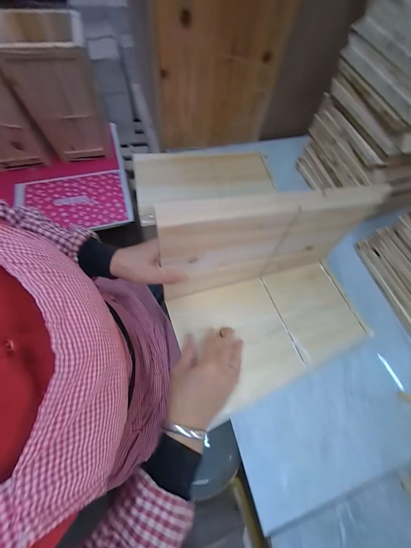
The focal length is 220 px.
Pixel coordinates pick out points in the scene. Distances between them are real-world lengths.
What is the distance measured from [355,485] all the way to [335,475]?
0.029m

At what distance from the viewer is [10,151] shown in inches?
33.47

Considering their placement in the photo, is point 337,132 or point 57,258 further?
point 337,132

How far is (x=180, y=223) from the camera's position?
26.4 cm

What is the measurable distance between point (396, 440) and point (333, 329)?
195 mm

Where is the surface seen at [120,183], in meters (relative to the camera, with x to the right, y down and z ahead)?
(-0.358, -0.380, 0.938)

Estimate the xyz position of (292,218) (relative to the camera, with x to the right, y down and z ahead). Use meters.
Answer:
(0.127, -0.082, 0.327)

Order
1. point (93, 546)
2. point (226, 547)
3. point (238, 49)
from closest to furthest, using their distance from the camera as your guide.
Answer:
point (93, 546) → point (226, 547) → point (238, 49)

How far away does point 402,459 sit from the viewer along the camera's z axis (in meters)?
0.362

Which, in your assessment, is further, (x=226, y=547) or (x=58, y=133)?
(x=58, y=133)

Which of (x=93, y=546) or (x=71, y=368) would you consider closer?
(x=71, y=368)

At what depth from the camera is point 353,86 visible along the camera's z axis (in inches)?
17.13

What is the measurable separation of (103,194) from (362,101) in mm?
856

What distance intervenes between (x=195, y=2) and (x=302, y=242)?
0.384 meters

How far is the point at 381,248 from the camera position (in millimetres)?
468

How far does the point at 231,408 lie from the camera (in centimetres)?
36.8

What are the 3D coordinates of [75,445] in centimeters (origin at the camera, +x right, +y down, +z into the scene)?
(-9.5, 12.6, 16.4)

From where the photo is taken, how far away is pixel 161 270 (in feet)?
1.090

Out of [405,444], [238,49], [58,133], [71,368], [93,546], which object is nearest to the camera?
[71,368]

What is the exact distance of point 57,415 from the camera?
0.154m

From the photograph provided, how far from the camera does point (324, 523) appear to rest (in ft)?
1.059

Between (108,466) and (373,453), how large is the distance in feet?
1.368

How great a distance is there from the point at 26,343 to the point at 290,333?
39.3 cm
